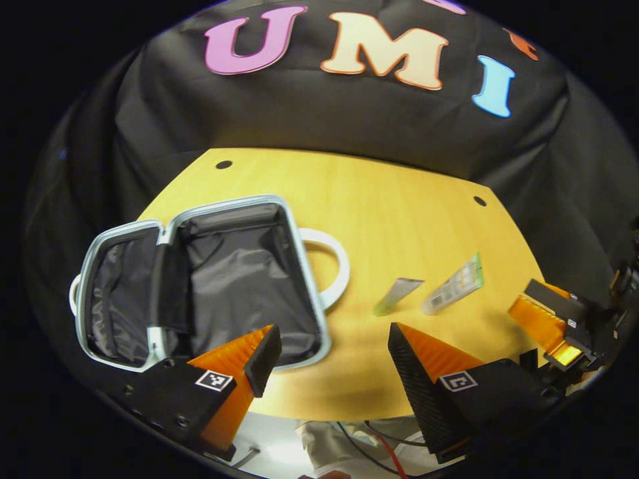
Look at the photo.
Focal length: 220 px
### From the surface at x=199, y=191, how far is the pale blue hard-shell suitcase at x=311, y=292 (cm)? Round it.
approx. 46 cm

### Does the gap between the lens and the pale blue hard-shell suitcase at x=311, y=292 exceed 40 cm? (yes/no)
no

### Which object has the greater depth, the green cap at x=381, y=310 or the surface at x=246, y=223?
the surface at x=246, y=223

